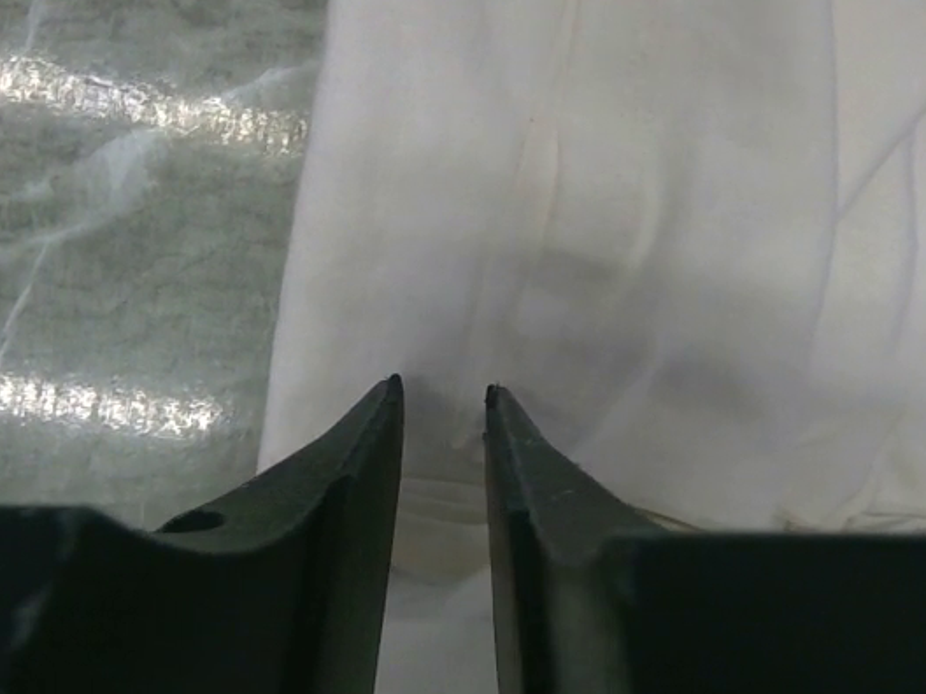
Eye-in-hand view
**In this wrist-cam shot, is the white cloth at <670, 165> on the left or the right side of the fingers?**
Right.

**Estimate how much forward motion is left before the fingertips draw even with the white cloth at <670, 165>.**
Roughly 55 mm.

